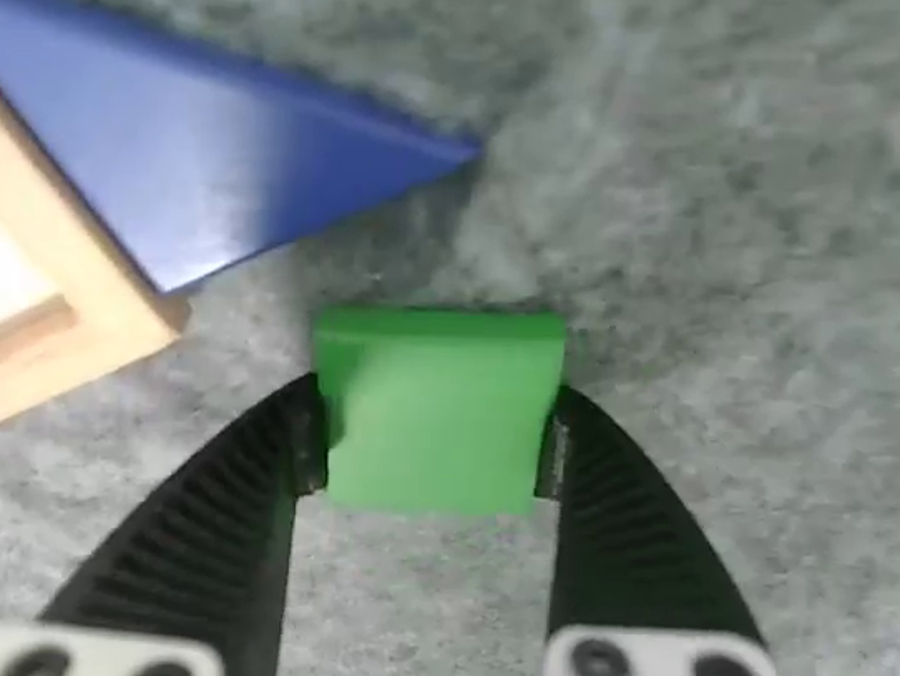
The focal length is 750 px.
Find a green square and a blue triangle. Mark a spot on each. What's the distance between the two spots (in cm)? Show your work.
Green square: pixel (435, 406), depth ≈ 11.8 cm
Blue triangle: pixel (193, 171), depth ≈ 10.1 cm
Gap in the image plane ≈ 4.8 cm
Depth gap = 11.8 - 10.1 = 1.7 cm
Straight-line distance = √(gap in the image plane² + depth gap²) = √(4.8² + 1.7²) = 5.1 cm
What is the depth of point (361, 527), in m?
0.144
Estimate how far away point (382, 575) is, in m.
0.151
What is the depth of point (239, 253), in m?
0.107
